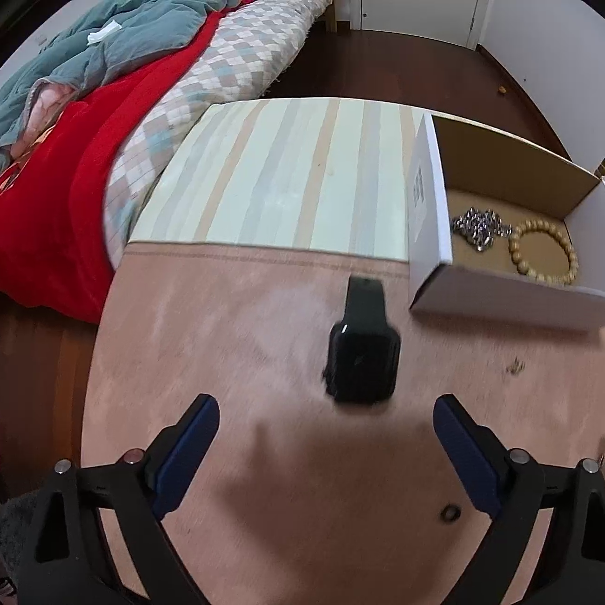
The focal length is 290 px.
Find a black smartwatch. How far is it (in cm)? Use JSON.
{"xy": [362, 356], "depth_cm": 12.9}
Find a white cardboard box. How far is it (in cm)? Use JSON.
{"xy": [523, 298], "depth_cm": 13.3}
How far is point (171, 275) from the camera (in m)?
0.20
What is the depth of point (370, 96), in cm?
91.0
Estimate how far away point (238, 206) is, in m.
0.21
